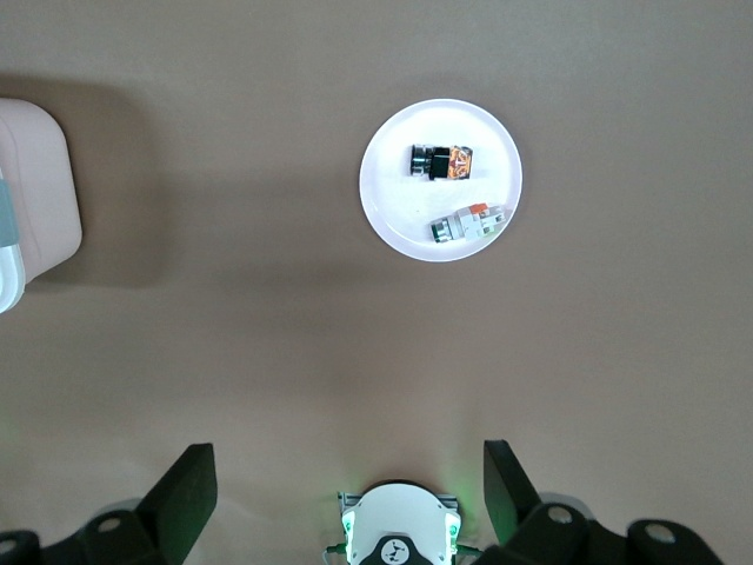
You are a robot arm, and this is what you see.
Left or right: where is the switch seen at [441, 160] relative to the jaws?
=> Right.
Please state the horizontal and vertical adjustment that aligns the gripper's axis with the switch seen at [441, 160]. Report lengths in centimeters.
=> Right 8.3cm and up 15.5cm.
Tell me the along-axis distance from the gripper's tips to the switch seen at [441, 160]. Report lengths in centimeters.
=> Around 35.6cm.
